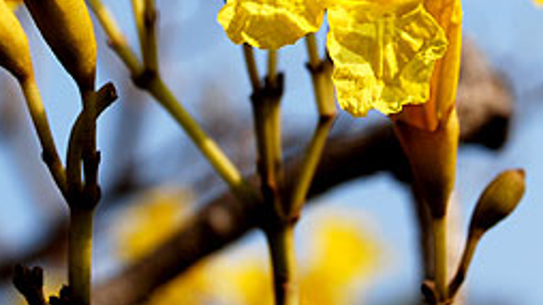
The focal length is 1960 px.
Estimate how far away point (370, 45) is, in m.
0.27
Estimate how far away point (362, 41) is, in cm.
27.3
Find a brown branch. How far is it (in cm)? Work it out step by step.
Position in the image: (330, 175)
Edges: (95, 299), (505, 86)
Span in pixels = √((505 - 95)² + (299 - 86)²) = 462 px
Physical span ≈ 10.0 cm
Distance from the camera = focal length · physical span / span in pixels = 1960 · 10.0 / 462 = 42.4 cm
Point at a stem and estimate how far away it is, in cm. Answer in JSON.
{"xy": [159, 84], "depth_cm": 31.1}
